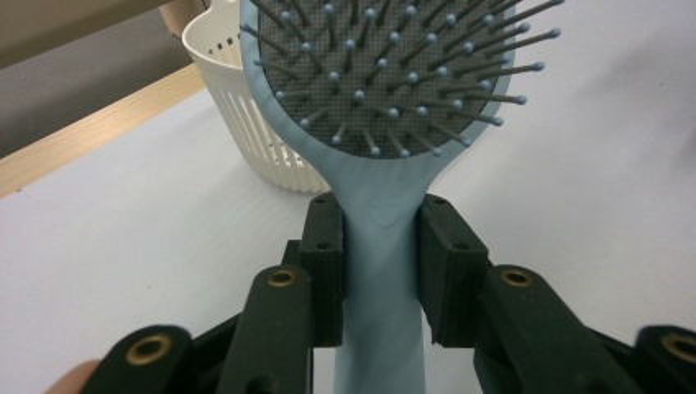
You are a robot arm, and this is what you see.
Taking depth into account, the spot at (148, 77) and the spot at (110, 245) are 177.7 cm apart.
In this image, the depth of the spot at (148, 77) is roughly 170.5 cm.
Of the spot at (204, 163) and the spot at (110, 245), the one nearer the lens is the spot at (110, 245).
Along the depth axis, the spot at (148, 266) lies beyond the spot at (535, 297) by 16.3 cm.
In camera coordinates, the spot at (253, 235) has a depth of 23.7 cm.
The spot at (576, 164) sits 25.4 cm from the camera.
